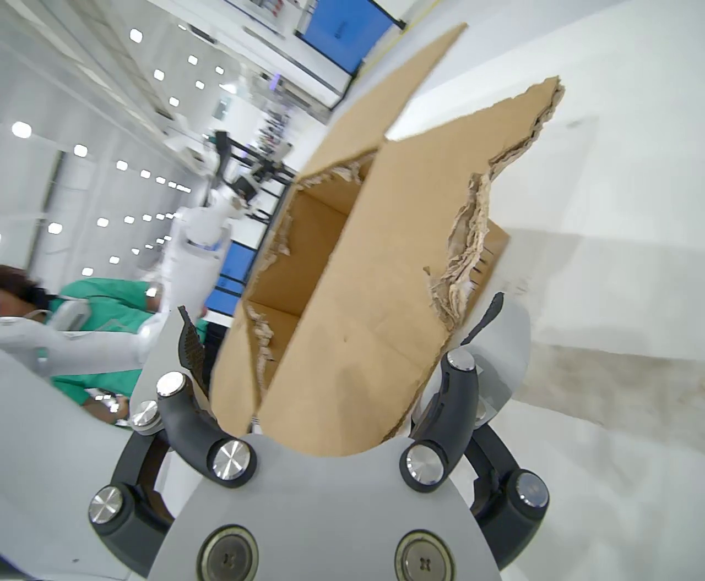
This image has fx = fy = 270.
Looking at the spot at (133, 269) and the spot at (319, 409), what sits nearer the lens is the spot at (319, 409).
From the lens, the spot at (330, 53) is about 12.8 ft away.
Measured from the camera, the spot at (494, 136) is 0.3 ft away.
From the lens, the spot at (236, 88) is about 14.8 ft away.
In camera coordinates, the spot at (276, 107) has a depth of 15.2 ft.
